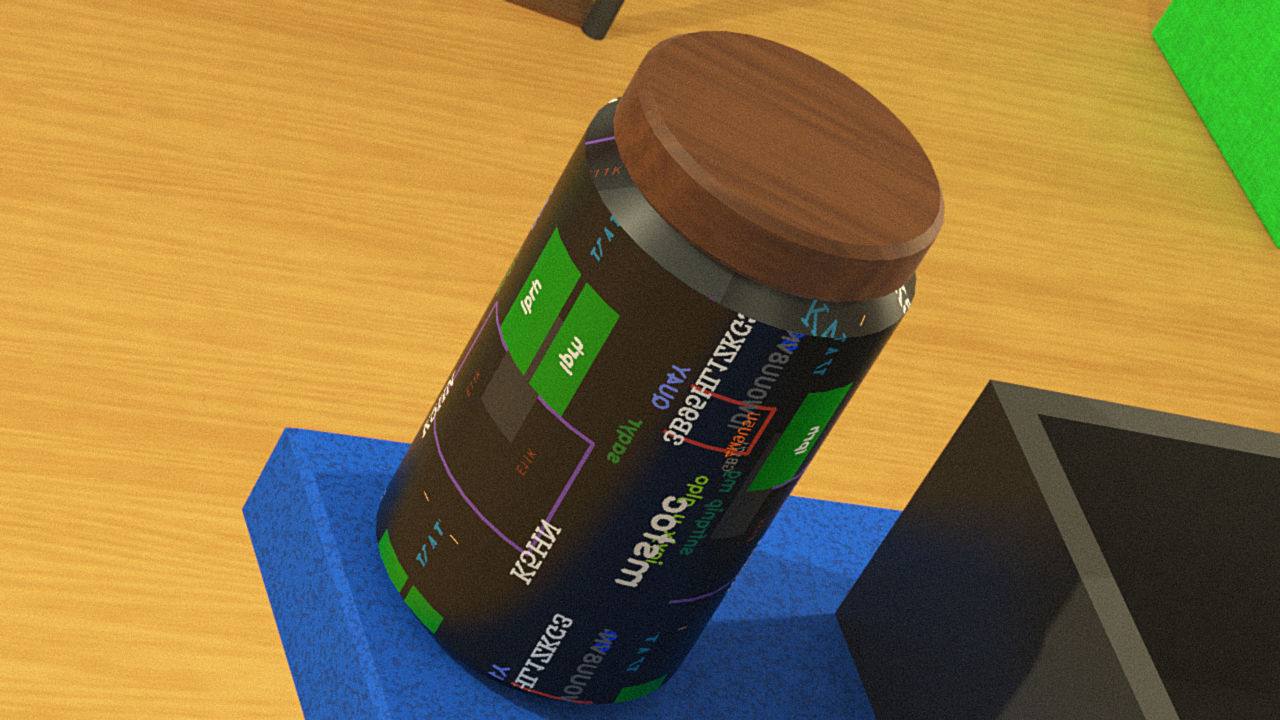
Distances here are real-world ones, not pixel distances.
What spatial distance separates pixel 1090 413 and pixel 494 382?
145 mm

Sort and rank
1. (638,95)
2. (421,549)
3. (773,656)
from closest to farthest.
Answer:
(638,95)
(421,549)
(773,656)

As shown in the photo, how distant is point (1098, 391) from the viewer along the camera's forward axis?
9.084 ft

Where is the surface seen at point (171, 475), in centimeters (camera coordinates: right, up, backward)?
(-27.0, -6.6, -225.1)

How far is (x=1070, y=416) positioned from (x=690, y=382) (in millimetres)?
123

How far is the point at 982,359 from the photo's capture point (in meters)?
2.732

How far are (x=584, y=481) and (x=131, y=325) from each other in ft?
5.182

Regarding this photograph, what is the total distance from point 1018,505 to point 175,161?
169.5 cm

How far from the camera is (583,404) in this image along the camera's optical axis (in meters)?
0.780

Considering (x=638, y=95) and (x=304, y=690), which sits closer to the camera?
(x=638, y=95)

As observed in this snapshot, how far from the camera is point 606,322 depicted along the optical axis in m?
0.771

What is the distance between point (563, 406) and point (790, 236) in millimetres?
63

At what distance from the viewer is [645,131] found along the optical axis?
2.499 feet

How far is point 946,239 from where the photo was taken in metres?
2.832

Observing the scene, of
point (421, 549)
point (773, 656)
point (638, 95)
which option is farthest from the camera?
point (773, 656)

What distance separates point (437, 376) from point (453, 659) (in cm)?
161.4

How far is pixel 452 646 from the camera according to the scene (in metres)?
0.817

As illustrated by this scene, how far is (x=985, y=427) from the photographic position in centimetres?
85.4

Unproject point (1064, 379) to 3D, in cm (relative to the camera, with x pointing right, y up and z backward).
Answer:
(30.0, -1.4, -276.1)

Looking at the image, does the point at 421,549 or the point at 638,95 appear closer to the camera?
the point at 638,95

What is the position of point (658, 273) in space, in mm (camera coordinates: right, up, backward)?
(4, 17, -760)

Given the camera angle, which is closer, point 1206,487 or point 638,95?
point 638,95

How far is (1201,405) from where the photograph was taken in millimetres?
2817
